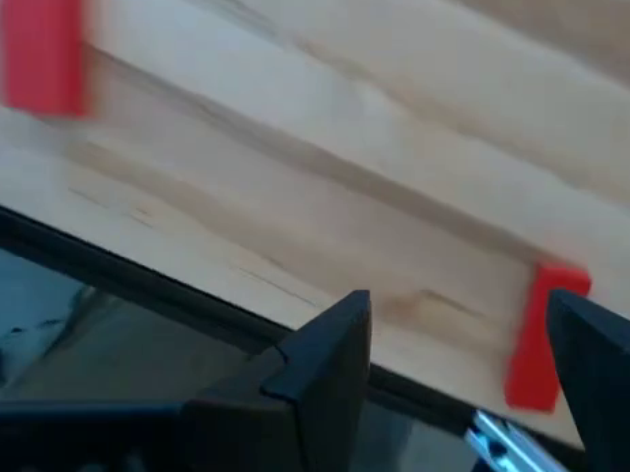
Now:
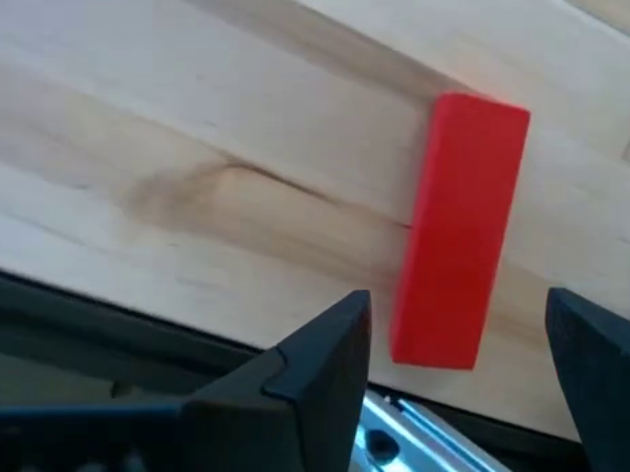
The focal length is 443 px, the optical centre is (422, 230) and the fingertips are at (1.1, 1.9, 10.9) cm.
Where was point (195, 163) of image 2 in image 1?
[408, 293]
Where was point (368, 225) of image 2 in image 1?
[495, 330]
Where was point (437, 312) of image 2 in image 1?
[533, 380]
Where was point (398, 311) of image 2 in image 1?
[509, 374]
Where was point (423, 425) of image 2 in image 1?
[521, 440]
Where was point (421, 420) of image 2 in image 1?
[519, 437]
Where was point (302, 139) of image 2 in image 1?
[462, 282]
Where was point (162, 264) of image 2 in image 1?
[394, 344]
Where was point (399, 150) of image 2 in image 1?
[514, 290]
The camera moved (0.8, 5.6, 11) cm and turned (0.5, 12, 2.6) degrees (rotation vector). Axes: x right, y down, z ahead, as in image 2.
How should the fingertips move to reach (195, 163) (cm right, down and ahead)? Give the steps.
Match in image 1: (408, 293)
Lens distortion: small
With the camera's turn undone = (408, 293) rotated by (-0.5, -12, -2.6) degrees = (316, 302)
Parallax in y = 302 - 163 = 139 px
Pixels from centre = 302 - 230 = 72 px
Depth = (focal length * move down - pixels from centre * move ahead) / parallax = (443 * 5.6 - 72 * 11) / 139 = (2480.8 - 792) / 139 = 1688.8 / 139 = 12.1 cm
Right of the camera = (x - centre x) * depth / focal length = (195 - 422) * 12.1 / 443 = -6.2 cm
Down from the camera = (y - centre y) * depth / focal length = (163 - 230) * 12.1 / 443 = -1.8 cm
Offset = (right, down, depth) - fingertips = (-6.2, -1.8, 12.1) - (1.1, 1.9, 10.9) = (-7.3, -3.7, 1.2) cm
Would the fingertips close on that exact spot? no
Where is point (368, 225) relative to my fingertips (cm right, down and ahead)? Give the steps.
Match in image 1: (495, 330)
Lens distortion: small
With the camera's turn undone = (495, 330) rotated by (-0.5, -12, -2.6) degrees = (406, 331)
Parallax in y = 331 - 225 = 106 px
Pixels from centre = 331 - 230 = 101 px
Depth = (focal length * move down - pixels from centre * move ahead) / parallax = (443 * 5.6 - 101 * 11) / 106 = (2480.8 - 1111) / 106 = 1369.8 / 106 = 12.9 cm
Right of the camera = (x - centre x) * depth / focal length = (368 - 422) * 12.9 / 443 = -1.6 cm
Down from the camera = (y - centre y) * depth / focal length = (225 - 230) * 12.9 / 443 = -0.1 cm
Offset = (right, down, depth) - fingertips = (-1.6, -0.1, 12.9) - (1.1, 1.9, 10.9) = (-2.7, -2.0, 2.0) cm
Would the fingertips close on that exact spot? no
